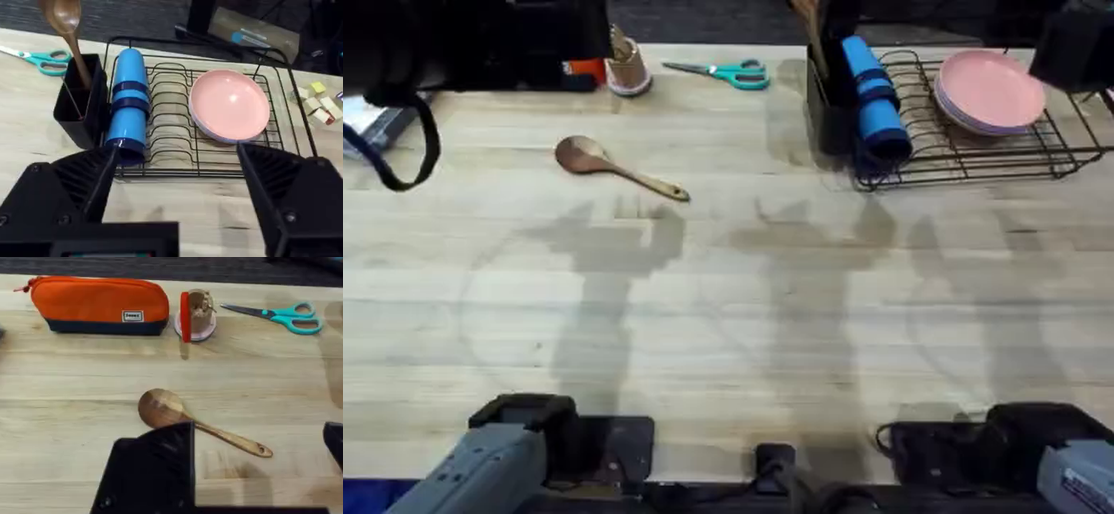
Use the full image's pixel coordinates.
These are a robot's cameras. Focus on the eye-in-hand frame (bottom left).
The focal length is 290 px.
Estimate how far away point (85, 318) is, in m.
0.52
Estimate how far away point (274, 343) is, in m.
0.58
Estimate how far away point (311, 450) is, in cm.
50.8
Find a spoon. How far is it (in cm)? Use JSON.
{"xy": [202, 426], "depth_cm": 49.8}
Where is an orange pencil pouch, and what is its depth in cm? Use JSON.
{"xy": [98, 305], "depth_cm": 50.0}
